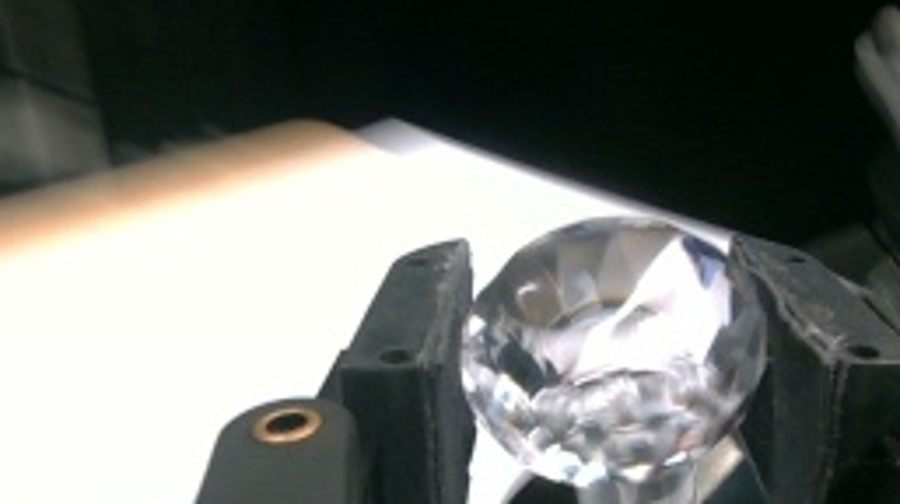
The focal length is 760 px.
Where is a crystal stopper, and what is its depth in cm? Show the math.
Location: (614, 337)
Edge pixels: (523, 252), (702, 454)
Size in pixels = √((702 − 523)² + (454 − 252)²) = 270 px
Real size ≈ 3.3 cm
Distance from the camera = focal length × real size / size in pixels = 760 × 3.3 / 270 = 9.3 cm
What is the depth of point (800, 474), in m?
0.091
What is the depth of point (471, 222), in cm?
53.8
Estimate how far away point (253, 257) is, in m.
0.458
